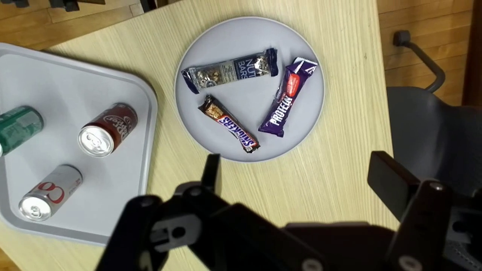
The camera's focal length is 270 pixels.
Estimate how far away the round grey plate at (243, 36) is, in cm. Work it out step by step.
Physical size ≈ 26.1 cm
Opposite edges: (183, 122), (315, 56)
Apparent size = √((315 - 183)² + (122 - 56)²) = 148 px
Distance = focal length × physical size / apparent size = 270 × 26.1 / 148 = 47.6 cm
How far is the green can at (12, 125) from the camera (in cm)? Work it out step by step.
Physical size ≈ 5.6 cm
Opposite edges: (5, 113), (24, 142)
Apparent size = √((24 - 5)² + (142 - 113)²) = 35 px
Distance = focal length × physical size / apparent size = 270 × 5.6 / 35 = 43.2 cm
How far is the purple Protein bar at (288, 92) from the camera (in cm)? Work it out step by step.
Physical size ≈ 14.3 cm
Opposite edges: (269, 132), (305, 59)
Apparent size = √((305 - 269)² + (132 - 59)²) = 81 px
Distance = focal length × physical size / apparent size = 270 × 14.3 / 81 = 47.7 cm
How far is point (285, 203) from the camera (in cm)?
60.2
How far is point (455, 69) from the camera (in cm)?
119.7
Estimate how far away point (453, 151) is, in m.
0.780
